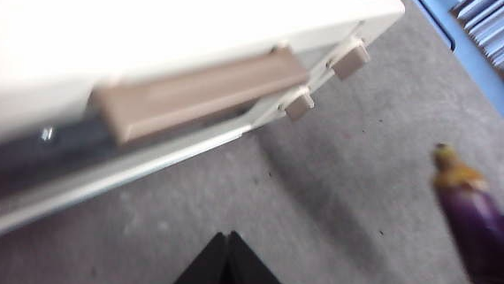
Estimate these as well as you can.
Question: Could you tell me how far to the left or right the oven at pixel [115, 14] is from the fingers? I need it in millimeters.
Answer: Left 52 millimeters.

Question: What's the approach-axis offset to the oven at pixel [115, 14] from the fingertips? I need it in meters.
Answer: Approximately 0.086 meters.

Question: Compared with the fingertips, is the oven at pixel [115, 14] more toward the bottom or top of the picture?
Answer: Top.

